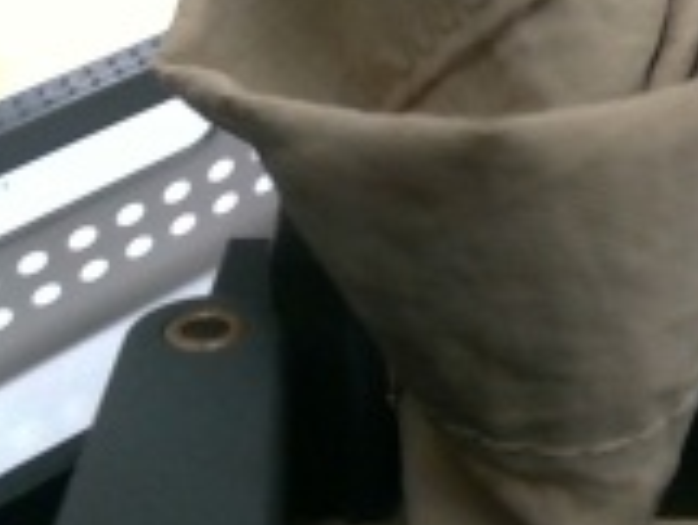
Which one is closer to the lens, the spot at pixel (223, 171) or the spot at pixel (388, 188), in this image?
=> spot at pixel (388, 188)
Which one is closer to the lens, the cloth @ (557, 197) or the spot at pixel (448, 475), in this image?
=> cloth @ (557, 197)
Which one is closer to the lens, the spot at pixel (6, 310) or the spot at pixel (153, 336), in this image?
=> spot at pixel (153, 336)
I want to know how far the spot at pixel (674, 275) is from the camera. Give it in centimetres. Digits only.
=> 6.8
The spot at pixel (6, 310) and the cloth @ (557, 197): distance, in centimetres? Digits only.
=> 23.3
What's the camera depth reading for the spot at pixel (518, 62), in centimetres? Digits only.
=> 8.1
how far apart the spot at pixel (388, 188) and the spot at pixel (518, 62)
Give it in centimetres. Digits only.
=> 2.2
